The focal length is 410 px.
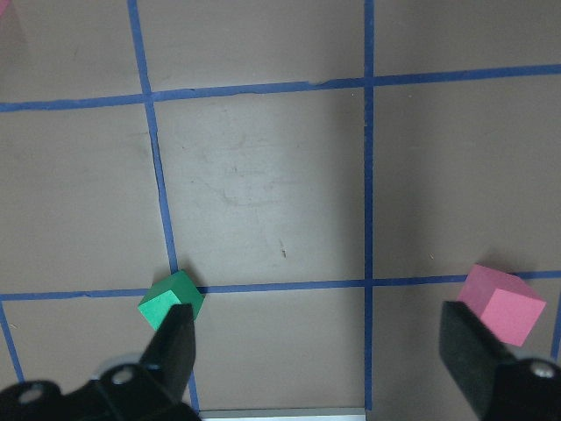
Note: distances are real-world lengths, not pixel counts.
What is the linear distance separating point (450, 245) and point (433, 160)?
0.11m

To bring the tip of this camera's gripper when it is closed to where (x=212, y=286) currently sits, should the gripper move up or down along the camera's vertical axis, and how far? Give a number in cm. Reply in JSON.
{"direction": "down", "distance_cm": 5.7}

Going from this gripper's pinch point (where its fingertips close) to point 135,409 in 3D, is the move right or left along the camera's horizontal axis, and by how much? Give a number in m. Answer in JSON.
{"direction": "left", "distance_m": 0.043}

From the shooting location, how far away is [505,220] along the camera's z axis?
473mm

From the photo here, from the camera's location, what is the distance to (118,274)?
509mm

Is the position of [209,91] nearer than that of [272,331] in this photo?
Yes

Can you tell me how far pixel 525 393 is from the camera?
0.295ft

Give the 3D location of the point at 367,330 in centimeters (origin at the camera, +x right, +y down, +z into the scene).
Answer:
(10.2, 15.4, 52.4)

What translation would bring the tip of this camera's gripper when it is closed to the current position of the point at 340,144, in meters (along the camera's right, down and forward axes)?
(0.047, -0.110, 0.292)

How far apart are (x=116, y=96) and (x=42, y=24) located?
100 millimetres

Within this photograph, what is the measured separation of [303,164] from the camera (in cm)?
46.0

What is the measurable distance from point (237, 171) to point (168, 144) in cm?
8.2

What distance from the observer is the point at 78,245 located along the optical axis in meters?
0.50

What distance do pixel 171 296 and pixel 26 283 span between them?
210 mm

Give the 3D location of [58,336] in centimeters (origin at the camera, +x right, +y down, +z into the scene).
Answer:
(-30.3, 16.8, 54.0)

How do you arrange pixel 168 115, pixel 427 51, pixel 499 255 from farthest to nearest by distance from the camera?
pixel 499 255, pixel 168 115, pixel 427 51

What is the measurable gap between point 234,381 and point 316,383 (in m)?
0.11

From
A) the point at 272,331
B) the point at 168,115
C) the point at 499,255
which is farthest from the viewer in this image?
the point at 272,331

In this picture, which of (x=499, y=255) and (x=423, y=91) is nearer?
(x=423, y=91)

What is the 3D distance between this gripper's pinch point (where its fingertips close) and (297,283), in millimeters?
352

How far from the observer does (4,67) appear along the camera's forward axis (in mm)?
437

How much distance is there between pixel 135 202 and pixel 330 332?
0.29 meters

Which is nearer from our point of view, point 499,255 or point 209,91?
point 209,91

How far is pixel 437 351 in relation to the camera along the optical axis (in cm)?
53.1

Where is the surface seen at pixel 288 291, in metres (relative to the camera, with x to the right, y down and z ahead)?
(0.001, 0.102, 0.510)

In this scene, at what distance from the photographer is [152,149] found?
0.46 meters

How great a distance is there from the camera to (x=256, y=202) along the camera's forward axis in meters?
0.47
